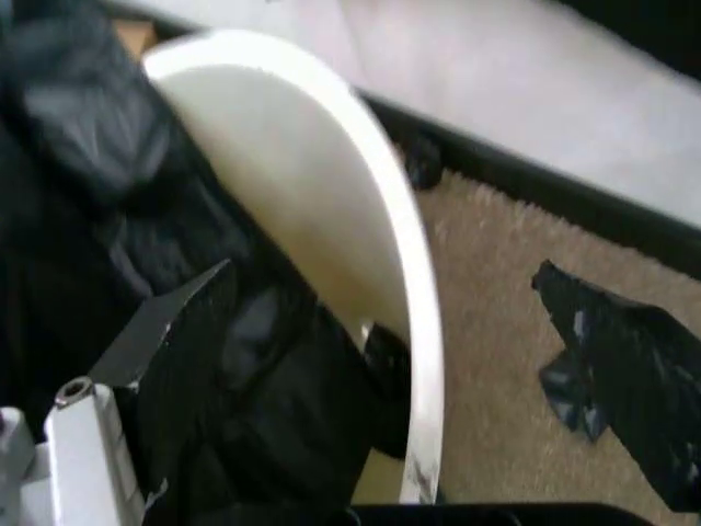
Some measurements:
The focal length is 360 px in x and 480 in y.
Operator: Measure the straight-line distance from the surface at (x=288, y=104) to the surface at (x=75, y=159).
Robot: I'd say 4.9 inches.
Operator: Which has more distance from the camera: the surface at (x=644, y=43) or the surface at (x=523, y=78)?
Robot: The more distant is the surface at (x=523, y=78).
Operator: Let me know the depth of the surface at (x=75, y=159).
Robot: 7.7 inches from the camera.
